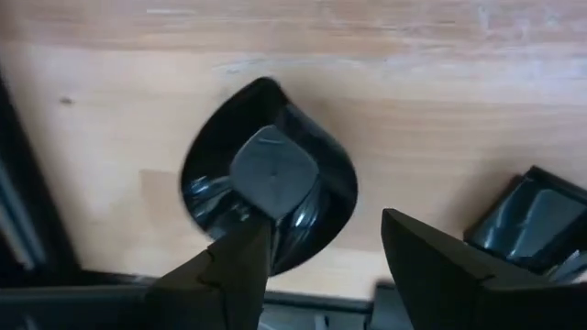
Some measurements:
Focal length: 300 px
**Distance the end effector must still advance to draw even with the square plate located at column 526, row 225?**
Approx. 0.038 m

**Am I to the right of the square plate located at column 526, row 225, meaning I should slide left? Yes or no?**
No

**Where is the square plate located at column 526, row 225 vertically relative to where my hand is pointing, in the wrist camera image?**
Down 0.025 m

